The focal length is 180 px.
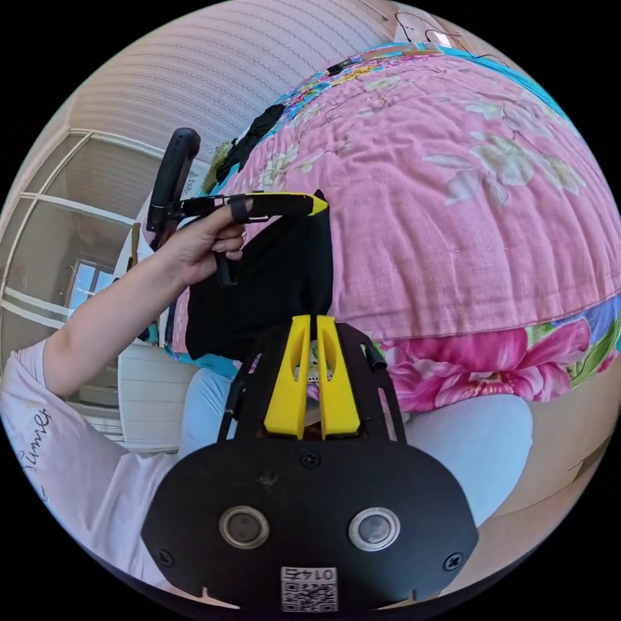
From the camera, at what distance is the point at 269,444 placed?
4.7 centimetres

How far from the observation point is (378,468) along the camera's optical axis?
0.040 metres

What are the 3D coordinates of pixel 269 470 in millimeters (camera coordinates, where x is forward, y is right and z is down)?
(40, -12, 45)

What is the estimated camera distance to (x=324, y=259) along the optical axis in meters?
0.189

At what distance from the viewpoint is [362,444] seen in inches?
1.85

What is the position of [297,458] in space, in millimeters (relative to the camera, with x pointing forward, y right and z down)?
(44, -4, 42)

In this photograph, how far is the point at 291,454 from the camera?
45 millimetres

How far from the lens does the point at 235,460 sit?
42 millimetres

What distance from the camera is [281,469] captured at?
0.041 m

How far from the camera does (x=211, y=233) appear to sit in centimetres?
15.3

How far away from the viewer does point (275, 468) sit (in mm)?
41

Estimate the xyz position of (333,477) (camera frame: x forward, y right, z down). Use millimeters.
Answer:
(39, 6, 45)

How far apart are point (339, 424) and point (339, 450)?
13mm
